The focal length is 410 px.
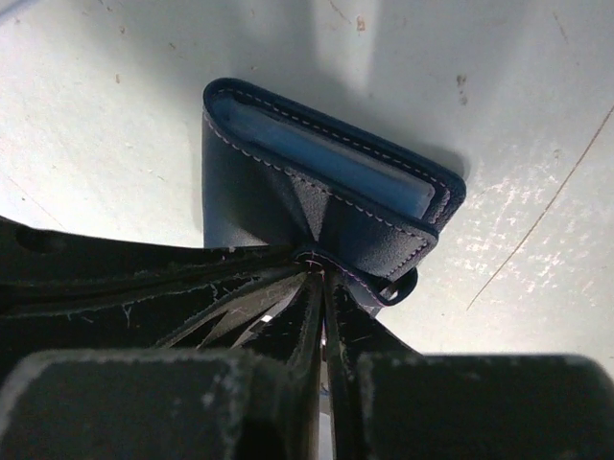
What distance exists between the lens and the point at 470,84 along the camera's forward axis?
0.088m

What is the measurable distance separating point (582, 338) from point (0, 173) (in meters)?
0.298

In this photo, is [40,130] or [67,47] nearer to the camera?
[67,47]

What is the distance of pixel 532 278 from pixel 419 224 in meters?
0.047

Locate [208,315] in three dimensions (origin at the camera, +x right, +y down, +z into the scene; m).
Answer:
(-0.025, 0.022, 0.105)

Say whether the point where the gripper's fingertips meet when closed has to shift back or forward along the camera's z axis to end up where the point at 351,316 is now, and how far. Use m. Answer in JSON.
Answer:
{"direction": "back", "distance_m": 0.050}

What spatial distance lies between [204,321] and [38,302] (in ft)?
0.120

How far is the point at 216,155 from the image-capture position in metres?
0.126

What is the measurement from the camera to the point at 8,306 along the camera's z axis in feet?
0.247

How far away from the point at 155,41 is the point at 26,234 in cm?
6.3

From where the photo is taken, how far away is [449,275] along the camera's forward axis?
0.471 feet

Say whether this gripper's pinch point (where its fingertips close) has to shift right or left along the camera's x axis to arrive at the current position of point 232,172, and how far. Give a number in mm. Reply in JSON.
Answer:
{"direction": "left", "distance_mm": 29}

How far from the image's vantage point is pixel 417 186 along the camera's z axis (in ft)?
0.361

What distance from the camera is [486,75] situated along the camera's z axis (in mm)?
86

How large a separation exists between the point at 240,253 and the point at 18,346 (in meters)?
0.066

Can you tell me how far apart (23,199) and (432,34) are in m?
0.266

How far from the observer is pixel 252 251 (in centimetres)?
13.1

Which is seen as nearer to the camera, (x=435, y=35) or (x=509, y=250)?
(x=435, y=35)

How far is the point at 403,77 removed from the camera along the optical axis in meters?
0.094

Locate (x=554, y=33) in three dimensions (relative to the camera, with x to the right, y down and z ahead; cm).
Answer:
(4.6, -3.7, 7.4)

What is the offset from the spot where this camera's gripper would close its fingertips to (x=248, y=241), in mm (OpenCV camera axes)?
(-27, -13, 1)

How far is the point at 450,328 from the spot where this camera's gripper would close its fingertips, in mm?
63

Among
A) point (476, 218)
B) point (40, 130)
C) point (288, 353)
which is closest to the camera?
point (288, 353)

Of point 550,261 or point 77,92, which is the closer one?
point 550,261

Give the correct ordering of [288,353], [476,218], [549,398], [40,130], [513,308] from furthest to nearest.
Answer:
[40,130] > [513,308] > [476,218] > [288,353] > [549,398]

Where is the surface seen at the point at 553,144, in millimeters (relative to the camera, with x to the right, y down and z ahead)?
(56, -20, 91)

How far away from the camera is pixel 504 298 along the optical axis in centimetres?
14.1
